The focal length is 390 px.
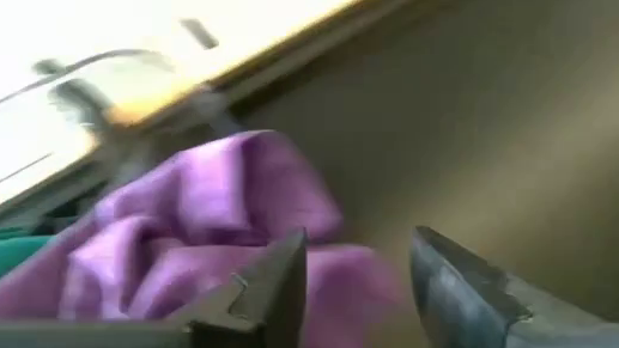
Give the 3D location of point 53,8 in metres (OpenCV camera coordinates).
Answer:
(-0.166, -0.107, 0.258)

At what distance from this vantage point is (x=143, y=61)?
0.245 m

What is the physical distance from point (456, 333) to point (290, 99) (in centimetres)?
20.0

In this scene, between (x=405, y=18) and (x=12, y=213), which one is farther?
(x=405, y=18)

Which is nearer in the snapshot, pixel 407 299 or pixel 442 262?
pixel 442 262

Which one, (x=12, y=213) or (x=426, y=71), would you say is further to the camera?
(x=426, y=71)

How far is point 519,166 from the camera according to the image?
253 millimetres

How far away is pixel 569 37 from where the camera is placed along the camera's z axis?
0.910 feet

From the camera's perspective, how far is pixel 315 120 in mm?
252

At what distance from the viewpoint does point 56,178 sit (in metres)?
0.222

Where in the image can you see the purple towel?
(211,229)

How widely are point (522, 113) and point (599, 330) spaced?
0.834 ft

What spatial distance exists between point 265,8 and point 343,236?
6.17 inches

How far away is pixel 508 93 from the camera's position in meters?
0.264

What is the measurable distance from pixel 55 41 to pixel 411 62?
23.2 centimetres

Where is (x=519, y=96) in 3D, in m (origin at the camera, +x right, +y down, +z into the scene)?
(0.147, -0.054, 0.264)

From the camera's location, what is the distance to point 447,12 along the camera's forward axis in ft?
0.906

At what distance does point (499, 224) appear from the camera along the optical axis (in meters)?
0.243
